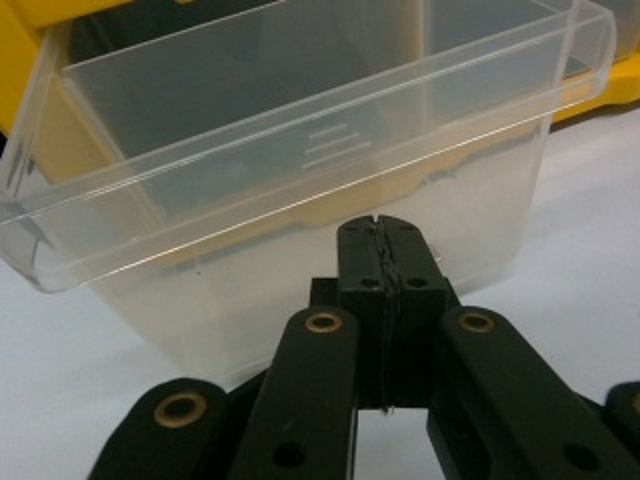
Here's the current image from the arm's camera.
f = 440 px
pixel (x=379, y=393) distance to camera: 8.4 centimetres
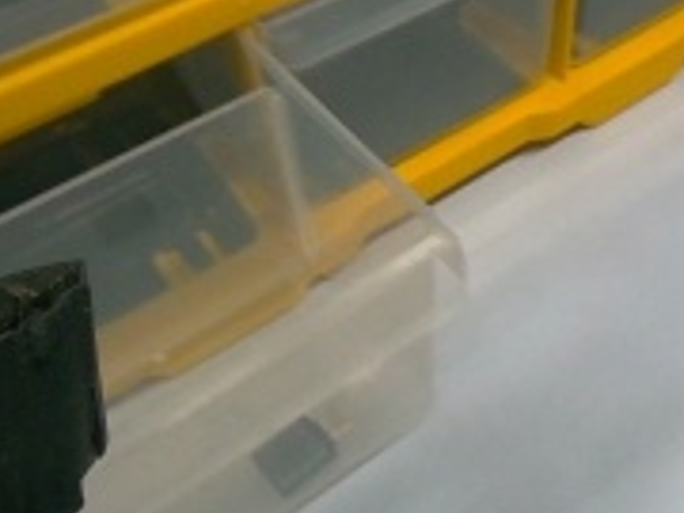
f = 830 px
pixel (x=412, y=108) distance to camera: 28.1 centimetres
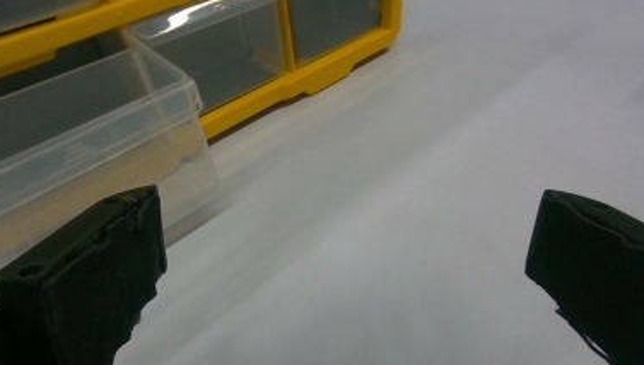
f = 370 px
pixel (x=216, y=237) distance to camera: 23.4 centimetres
